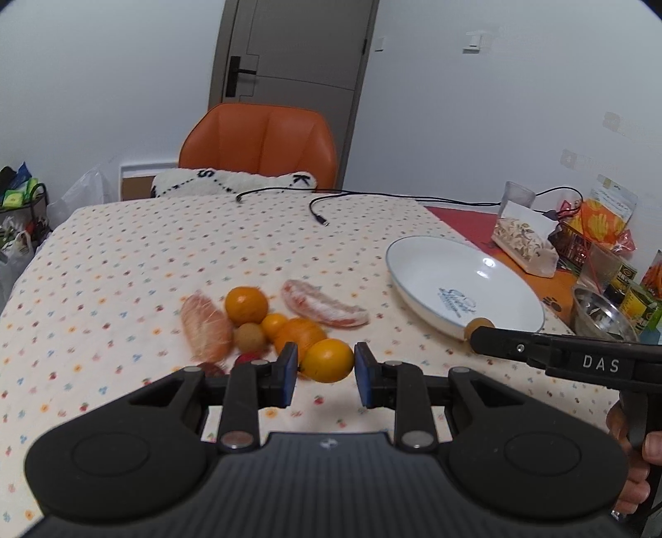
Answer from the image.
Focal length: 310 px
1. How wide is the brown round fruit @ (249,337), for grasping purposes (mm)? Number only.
25
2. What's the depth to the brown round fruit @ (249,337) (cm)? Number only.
22.5
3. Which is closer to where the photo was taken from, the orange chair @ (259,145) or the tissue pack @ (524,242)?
tissue pack
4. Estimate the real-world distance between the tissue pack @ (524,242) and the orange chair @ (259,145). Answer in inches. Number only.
30.4
